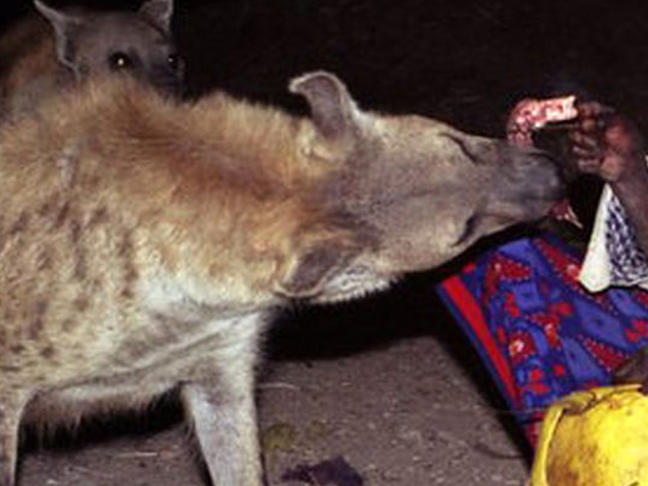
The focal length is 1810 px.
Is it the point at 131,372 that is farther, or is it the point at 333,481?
the point at 333,481

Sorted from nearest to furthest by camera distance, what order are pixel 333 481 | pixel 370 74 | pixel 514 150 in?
1. pixel 514 150
2. pixel 333 481
3. pixel 370 74

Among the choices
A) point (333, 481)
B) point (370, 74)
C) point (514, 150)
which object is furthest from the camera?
point (370, 74)

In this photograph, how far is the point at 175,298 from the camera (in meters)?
3.03

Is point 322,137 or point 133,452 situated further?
point 133,452

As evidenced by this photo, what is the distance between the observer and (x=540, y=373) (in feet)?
10.1

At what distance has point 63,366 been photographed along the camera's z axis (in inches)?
123

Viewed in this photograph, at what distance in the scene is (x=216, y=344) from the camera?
3186 millimetres

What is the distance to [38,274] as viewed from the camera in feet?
10.3

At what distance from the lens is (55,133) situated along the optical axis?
3255 millimetres

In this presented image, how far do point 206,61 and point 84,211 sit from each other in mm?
5530

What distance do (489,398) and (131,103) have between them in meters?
1.67

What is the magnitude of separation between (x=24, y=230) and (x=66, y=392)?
11.5 inches

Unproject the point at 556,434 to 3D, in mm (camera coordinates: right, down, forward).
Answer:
(344, 283, 2663)

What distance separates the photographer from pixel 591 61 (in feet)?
28.4

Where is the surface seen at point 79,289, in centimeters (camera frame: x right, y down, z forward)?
(-41, 8, 308)

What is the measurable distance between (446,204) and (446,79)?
532cm

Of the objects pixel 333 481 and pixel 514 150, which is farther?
pixel 333 481

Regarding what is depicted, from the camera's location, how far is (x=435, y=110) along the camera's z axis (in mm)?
7750

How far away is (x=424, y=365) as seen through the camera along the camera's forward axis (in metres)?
4.83

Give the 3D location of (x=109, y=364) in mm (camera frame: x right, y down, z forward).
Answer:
(-364, 207, 3126)

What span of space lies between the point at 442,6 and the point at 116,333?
249 inches

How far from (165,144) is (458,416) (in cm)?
160
